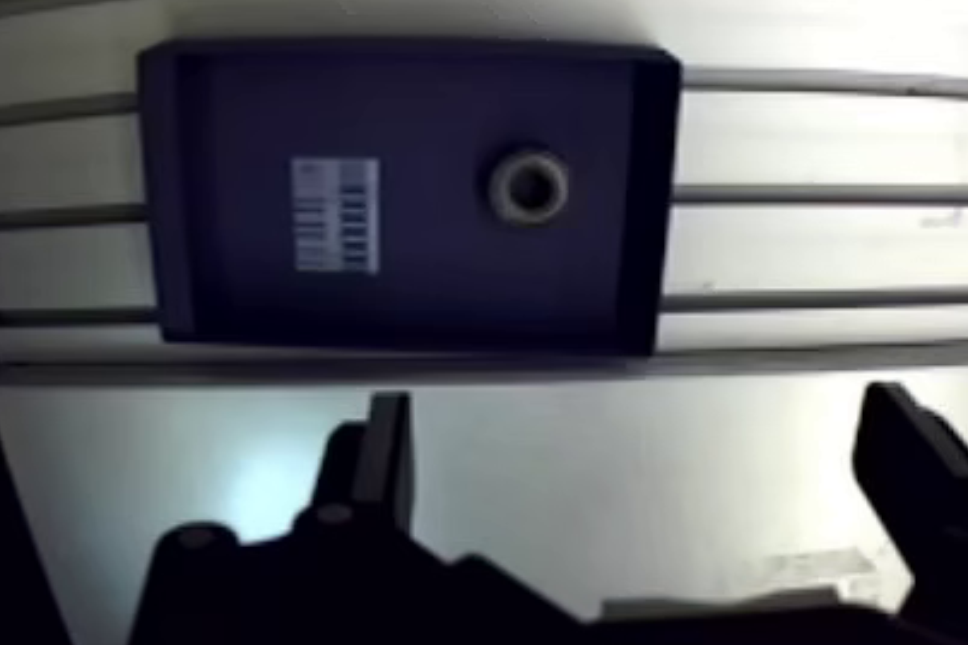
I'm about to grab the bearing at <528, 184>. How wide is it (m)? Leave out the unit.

0.033

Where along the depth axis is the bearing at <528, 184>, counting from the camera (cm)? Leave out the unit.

37.6

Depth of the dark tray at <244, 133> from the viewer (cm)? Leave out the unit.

36.9

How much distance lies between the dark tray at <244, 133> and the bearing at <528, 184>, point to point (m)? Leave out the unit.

0.119

